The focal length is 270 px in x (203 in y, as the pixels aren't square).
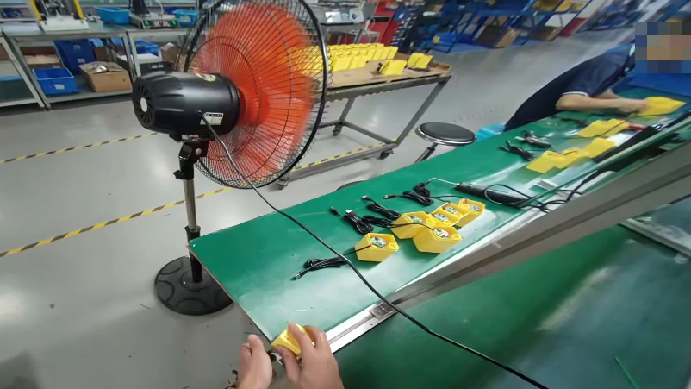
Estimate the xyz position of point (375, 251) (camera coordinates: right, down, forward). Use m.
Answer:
(0.068, 0.170, 0.678)

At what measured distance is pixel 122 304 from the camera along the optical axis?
3.031ft

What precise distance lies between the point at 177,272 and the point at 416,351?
111.1 centimetres

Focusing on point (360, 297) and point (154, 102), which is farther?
point (360, 297)

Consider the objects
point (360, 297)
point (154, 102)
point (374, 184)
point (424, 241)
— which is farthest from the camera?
point (374, 184)

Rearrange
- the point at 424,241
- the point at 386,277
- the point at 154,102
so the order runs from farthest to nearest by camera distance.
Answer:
the point at 424,241 → the point at 386,277 → the point at 154,102

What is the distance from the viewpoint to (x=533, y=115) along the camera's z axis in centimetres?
245.4

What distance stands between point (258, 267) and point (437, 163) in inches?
38.20

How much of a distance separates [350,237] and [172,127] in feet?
1.785

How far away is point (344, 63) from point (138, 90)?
1.731 m

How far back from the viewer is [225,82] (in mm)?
561

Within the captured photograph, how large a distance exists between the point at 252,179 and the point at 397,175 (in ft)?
2.034

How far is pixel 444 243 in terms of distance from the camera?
795 millimetres

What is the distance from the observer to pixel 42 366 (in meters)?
0.554

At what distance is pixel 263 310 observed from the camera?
0.485m

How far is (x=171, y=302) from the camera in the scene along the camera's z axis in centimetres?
99.0

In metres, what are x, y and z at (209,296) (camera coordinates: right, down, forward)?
(-0.592, 0.619, 1.084)

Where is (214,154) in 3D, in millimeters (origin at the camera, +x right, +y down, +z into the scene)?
(-323, -148, 680)

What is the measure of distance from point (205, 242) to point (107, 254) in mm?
1171

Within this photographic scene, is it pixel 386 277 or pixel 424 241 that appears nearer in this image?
pixel 386 277

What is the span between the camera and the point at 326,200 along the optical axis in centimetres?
87.6

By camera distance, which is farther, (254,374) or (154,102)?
(154,102)

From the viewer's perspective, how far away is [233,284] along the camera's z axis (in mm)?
515
